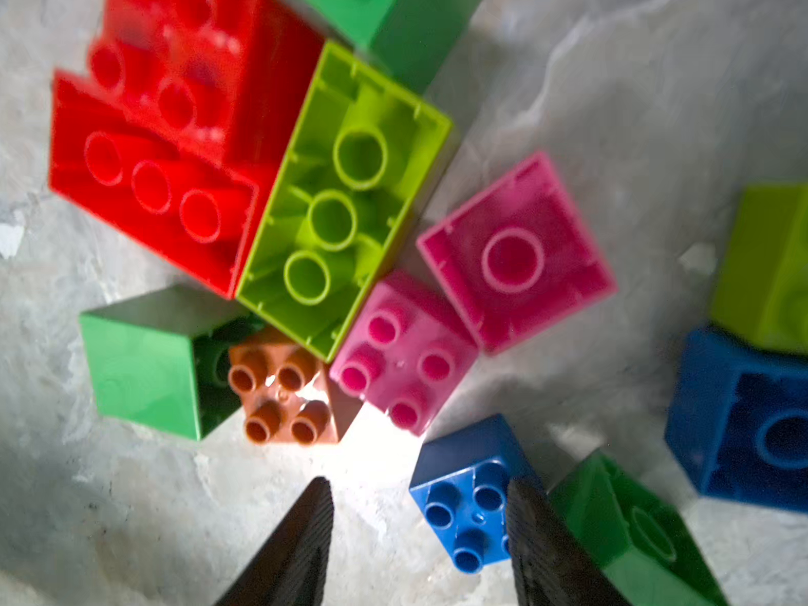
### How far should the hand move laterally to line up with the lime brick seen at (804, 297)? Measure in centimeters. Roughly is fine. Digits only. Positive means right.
8

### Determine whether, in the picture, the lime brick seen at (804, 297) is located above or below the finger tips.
above

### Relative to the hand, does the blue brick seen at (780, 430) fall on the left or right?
right

